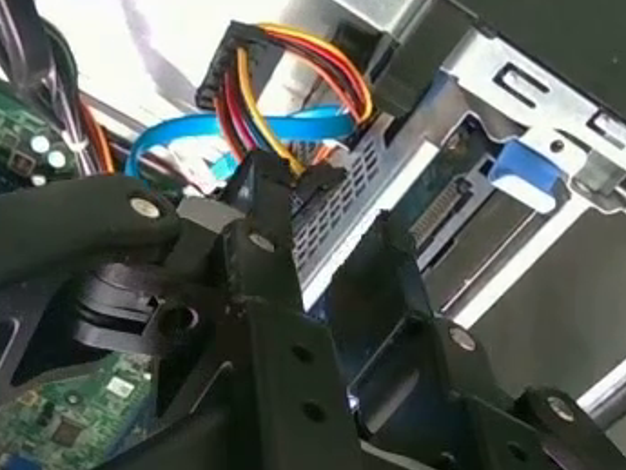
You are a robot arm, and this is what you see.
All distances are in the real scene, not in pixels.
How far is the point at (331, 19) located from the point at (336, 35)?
0.4 inches
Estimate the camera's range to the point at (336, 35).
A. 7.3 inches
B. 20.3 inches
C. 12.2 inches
C
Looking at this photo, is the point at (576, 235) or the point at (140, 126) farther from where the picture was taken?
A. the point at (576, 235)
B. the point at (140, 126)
B
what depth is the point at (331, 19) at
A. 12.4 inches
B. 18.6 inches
A
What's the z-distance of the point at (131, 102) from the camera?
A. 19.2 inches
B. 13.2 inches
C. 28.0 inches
B
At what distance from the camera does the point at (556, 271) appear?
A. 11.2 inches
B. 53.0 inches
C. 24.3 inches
A
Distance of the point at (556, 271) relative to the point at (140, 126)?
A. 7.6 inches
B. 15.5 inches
A
